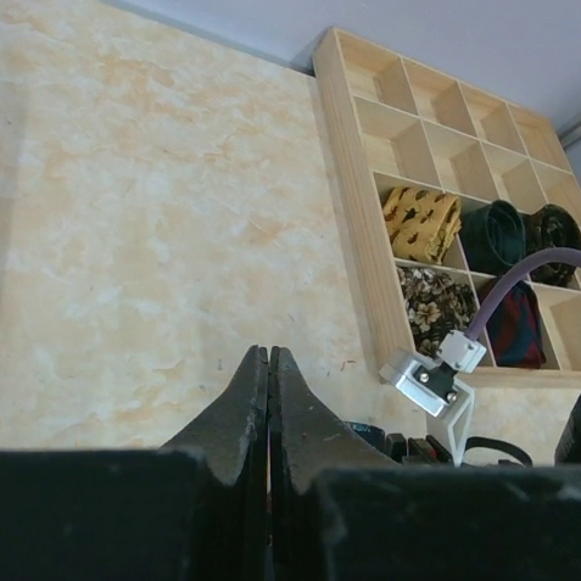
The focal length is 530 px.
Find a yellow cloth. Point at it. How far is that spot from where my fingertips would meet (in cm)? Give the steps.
Where the fingertips would meet: pixel (269, 361), depth ≈ 14.9 cm
Yellow cloth: pixel (420, 212), depth ≈ 55.5 cm
Ahead = object depth − fingertip depth = 55.5 − 14.9 = 40.6 cm
Right of the fingertips ≈ 16.0 cm
Down from the fingertips ≈ -10.4 cm
Straight-line distance = √(ahead² + right² + down²) = √(40.6² + 16.0² + (-10.4)²) = 44.9 cm
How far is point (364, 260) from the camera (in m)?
0.547
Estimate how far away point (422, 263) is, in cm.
53.5
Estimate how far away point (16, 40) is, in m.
0.472
